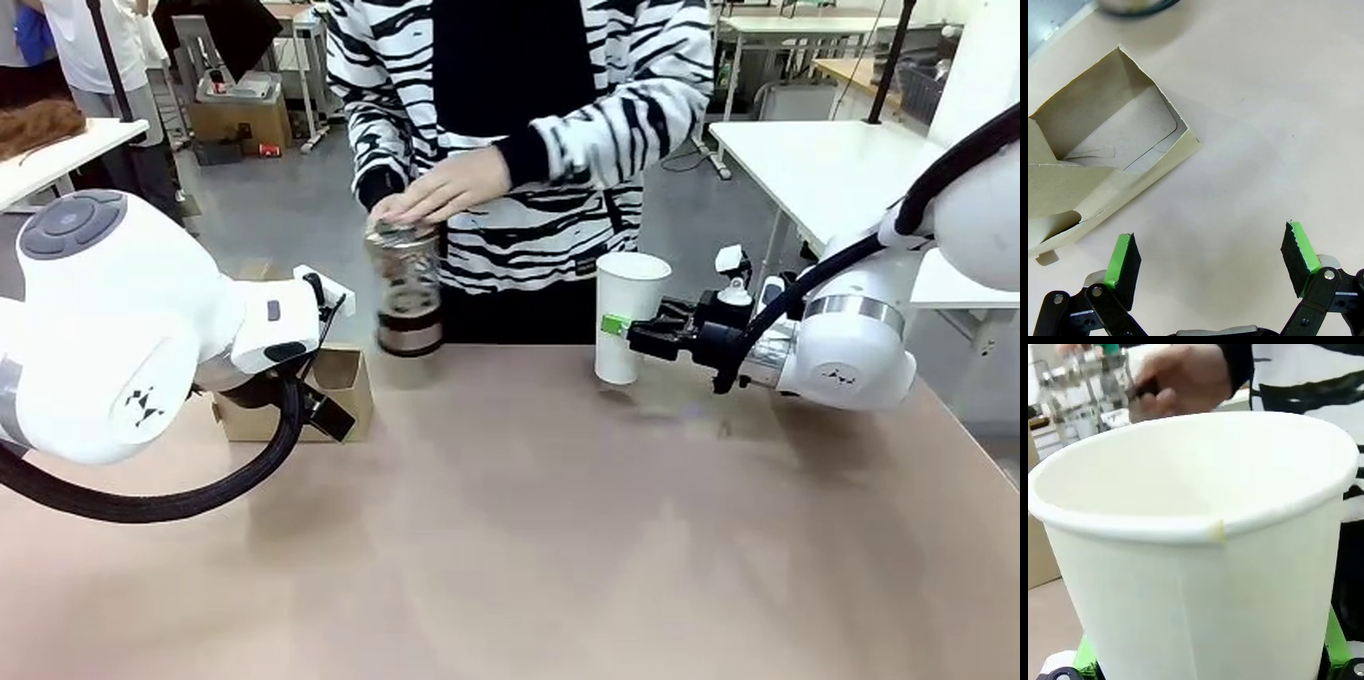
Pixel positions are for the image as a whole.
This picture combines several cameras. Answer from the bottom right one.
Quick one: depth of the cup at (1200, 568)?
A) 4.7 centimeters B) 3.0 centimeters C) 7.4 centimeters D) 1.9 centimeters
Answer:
C
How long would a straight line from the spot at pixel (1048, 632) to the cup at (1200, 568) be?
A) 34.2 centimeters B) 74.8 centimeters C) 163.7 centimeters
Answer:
A
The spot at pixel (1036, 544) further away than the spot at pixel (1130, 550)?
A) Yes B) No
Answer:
A
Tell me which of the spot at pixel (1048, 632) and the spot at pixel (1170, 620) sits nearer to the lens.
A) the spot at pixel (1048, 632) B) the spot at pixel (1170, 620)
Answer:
B
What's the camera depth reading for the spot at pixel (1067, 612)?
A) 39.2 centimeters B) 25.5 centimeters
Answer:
A
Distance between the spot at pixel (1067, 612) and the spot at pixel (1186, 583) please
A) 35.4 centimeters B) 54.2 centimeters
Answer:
A
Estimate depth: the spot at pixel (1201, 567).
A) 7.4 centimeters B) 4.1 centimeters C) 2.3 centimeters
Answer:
A
